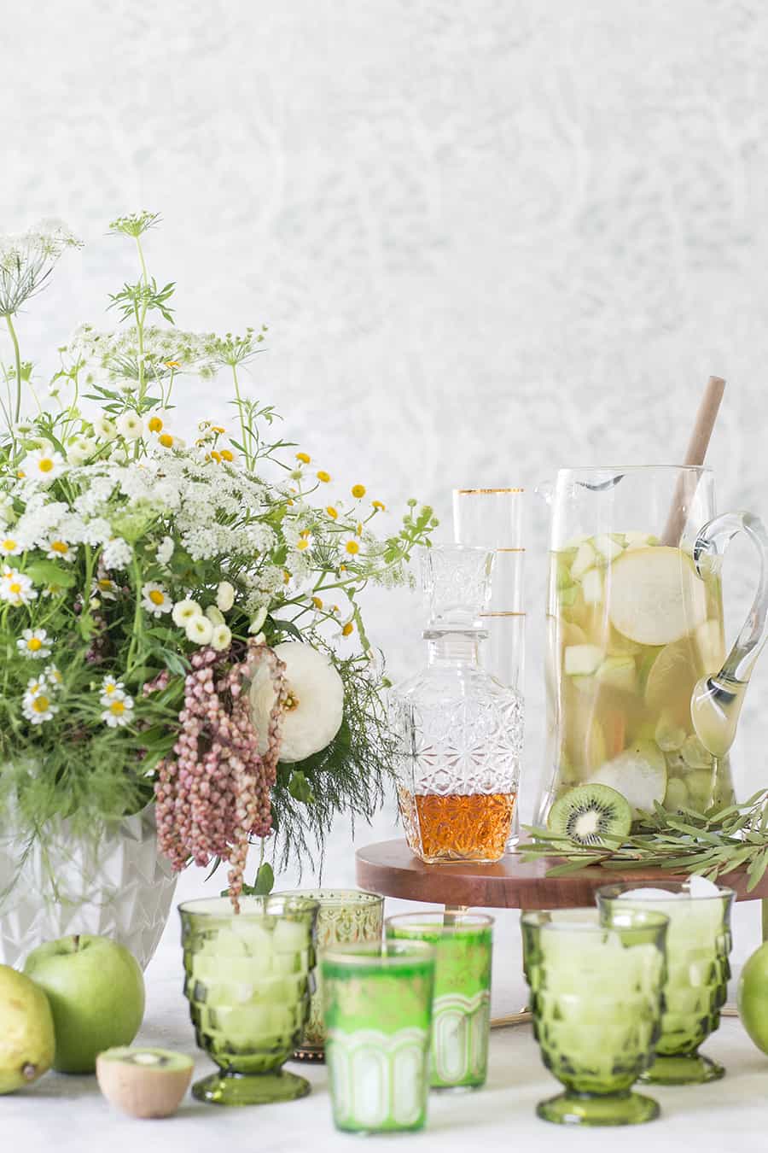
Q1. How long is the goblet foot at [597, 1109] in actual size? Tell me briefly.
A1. 0.07 meters or so.

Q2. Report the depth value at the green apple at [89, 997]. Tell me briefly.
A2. Roughly 1.33 meters from the viewpoint.

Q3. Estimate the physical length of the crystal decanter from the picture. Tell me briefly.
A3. Approximately 0.22 meters.

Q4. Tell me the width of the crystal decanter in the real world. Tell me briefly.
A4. About 0.09 meters across.

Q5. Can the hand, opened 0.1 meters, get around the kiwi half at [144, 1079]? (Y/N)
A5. Y

